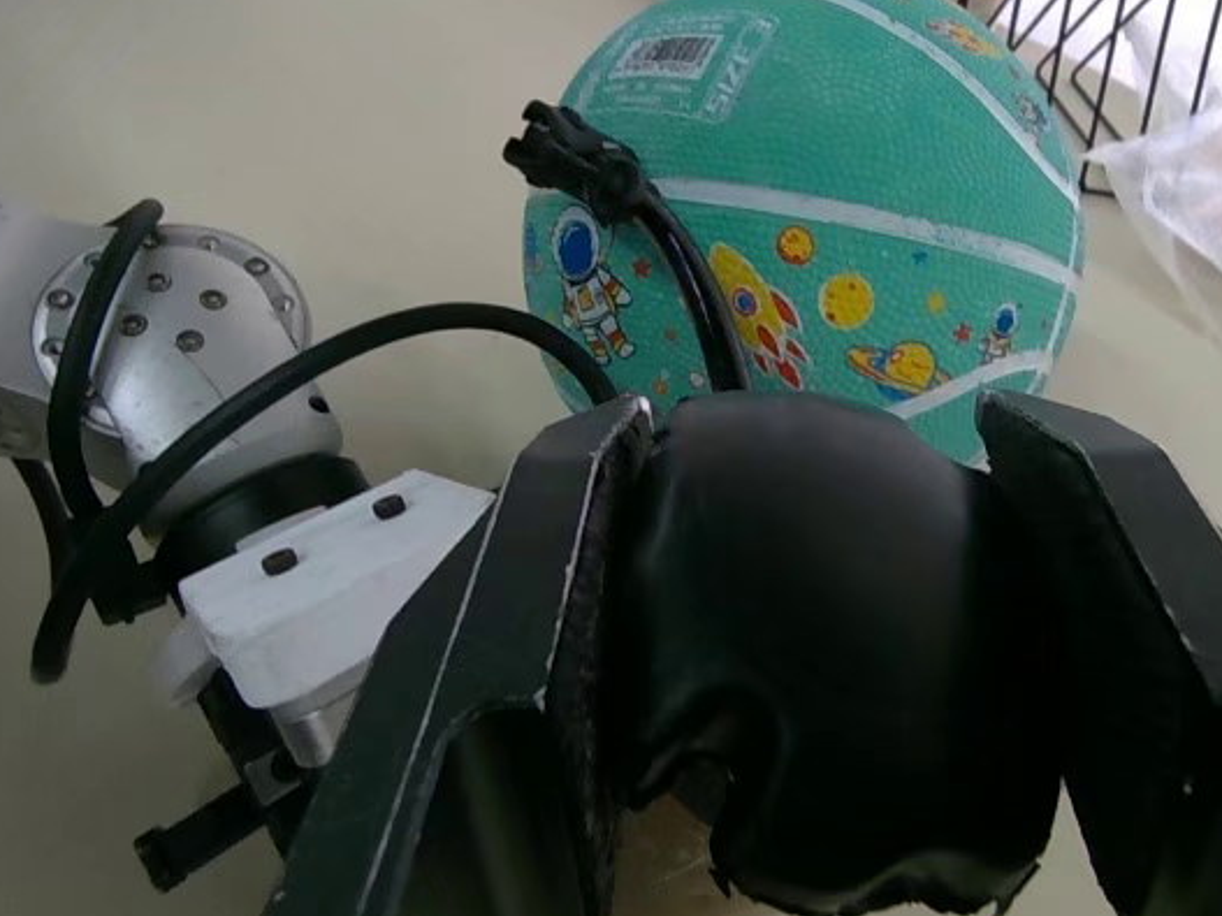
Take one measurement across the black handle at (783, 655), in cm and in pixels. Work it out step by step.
True span: about 3.6 cm
Opposite edges: (620, 655), (1058, 655)
Apparent span = 1058 - 620 = 438 px
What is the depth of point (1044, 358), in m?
0.250
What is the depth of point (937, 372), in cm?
22.8
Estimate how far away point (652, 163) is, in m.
0.221
